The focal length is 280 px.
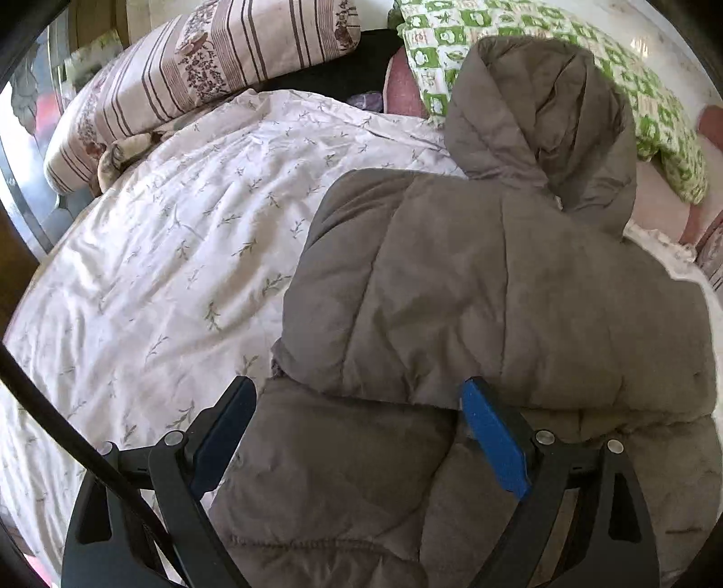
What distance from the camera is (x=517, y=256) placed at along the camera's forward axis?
139mm

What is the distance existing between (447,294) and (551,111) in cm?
32.6

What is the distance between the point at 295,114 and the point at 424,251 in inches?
15.31

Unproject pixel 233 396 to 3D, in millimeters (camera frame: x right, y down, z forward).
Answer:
(-47, 35, 92)

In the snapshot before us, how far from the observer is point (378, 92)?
40.9 cm

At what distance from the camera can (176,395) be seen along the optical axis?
14.7cm

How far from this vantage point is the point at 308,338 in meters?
0.134

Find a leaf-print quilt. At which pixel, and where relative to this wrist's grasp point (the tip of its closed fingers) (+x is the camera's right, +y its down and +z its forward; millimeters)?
(158, 253), offset (-204, -84, 94)

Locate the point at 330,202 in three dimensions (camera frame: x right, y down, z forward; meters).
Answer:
(-0.021, -0.072, 0.192)

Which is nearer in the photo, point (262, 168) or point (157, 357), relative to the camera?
point (157, 357)

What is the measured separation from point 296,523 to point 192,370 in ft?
0.394

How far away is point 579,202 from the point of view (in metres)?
0.251

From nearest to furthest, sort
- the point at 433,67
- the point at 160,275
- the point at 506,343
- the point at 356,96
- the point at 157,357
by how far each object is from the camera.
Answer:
the point at 506,343, the point at 157,357, the point at 160,275, the point at 433,67, the point at 356,96

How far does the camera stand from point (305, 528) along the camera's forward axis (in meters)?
0.087

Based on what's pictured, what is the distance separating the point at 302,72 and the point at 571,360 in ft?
1.814

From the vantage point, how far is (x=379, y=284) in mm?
138

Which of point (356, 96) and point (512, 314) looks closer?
point (512, 314)

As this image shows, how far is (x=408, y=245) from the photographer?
0.497 feet
